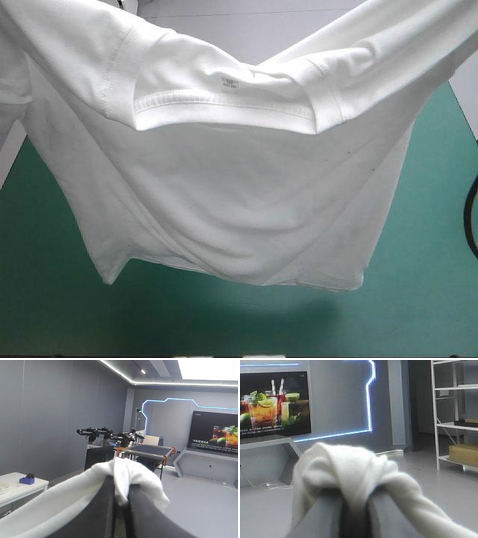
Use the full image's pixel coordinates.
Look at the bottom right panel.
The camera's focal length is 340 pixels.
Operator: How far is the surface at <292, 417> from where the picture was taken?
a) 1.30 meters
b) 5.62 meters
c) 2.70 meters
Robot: b) 5.62 meters
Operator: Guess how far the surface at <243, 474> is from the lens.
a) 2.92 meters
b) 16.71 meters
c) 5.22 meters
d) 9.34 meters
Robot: c) 5.22 meters
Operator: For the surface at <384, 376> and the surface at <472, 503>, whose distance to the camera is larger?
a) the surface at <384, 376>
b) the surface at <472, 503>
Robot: a) the surface at <384, 376>
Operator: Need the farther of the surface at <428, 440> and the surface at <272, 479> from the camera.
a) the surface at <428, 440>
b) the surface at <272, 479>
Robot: a) the surface at <428, 440>
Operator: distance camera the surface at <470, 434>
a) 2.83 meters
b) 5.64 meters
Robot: b) 5.64 meters
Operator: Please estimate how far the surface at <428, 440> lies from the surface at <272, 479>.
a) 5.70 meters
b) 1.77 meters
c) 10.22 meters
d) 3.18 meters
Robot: d) 3.18 meters
